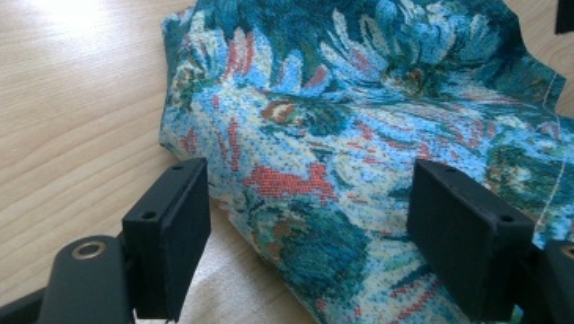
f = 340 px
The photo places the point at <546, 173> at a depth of eleven centimetres.
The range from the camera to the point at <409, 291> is nine centimetres.
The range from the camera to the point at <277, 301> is thirteen centimetres.
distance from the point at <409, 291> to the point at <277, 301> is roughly five centimetres
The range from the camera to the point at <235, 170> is twelve centimetres.
